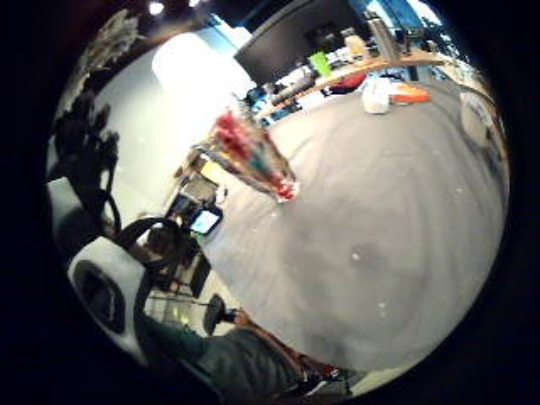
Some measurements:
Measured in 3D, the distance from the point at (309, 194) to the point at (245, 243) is 8.6 inches.
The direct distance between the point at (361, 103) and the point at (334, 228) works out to 17.1 inches.
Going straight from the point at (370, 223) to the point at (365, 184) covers 3.1 inches.
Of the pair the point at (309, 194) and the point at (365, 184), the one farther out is the point at (309, 194).
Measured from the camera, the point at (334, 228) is 8.4 inches away.
